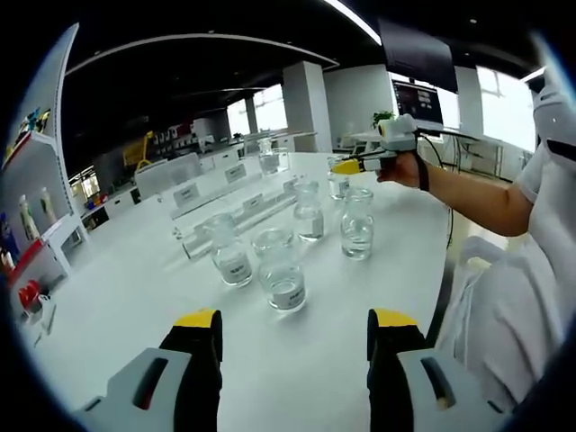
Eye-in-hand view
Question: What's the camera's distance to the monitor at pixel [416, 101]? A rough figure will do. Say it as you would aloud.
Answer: Seventy-one centimetres.

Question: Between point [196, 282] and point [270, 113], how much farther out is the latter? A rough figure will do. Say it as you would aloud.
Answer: Four hundred sixty-nine centimetres.

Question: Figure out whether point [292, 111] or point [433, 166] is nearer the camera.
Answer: Point [433, 166].

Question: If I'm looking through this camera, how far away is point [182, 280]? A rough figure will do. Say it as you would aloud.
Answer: Twenty-five centimetres.

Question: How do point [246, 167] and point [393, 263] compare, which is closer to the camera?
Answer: Point [393, 263].

